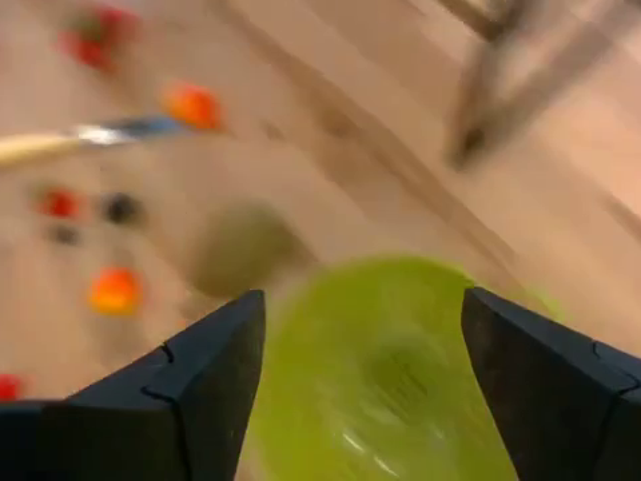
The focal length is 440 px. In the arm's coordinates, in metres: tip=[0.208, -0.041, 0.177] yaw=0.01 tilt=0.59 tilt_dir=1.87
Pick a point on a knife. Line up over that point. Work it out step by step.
Knife: pixel (4, 151)
Going straight down, the gripper lands at: (399, 325)
Error right in the picture ≈ -0.319 m
Error up in the picture ≈ 0.138 m
Picture right, in the arm's axes = (cos(yaw), sin(yaw)) = (cos(0.01), sin(0.01)) = (1.000, 0.010)
Picture up, in the arm's axes = (-sin(yaw), cos(yaw)) = (-0.010, 1.000)
Move = error right × picture right + error up × picture up = -0.319 × (1.000, 0.010) + 0.138 × (-0.010, 1.000) = (-0.320, 0.135) m
Target = tip + move = (0.208, -0.041) + (-0.320, 0.135) = (-0.112, 0.094) m
Length of the move = √((-0.320)² + 0.135²) = 0.347 m
Already lined up (within 0.02 m)? 0.347 ≥ 0.02, so no
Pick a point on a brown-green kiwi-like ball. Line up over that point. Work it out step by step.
Brown-green kiwi-like ball: pixel (247, 245)
Going straight down, the gripper lands at: (399, 325)
Error right in the picture ≈ -0.108 m
Error up in the picture ≈ 0.057 m
Picture right, in the arm's axes = (cos(yaw), sin(yaw)) = (cos(0.01), sin(0.01)) = (1.000, 0.010)
Picture up, in the arm's axes = (-sin(yaw), cos(yaw)) = (-0.010, 1.000)
Move = error right × picture right + error up × picture up = -0.108 × (1.000, 0.010) + 0.057 × (-0.010, 1.000) = (-0.109, 0.056) m
Target = tip + move = (0.208, -0.041) + (-0.109, 0.056) = (0.099, 0.015) m
Length of the move = √((-0.109)² + 0.056²) = 0.123 m
Already lined up (within 0.02 m)? 0.123 ≥ 0.02, so no
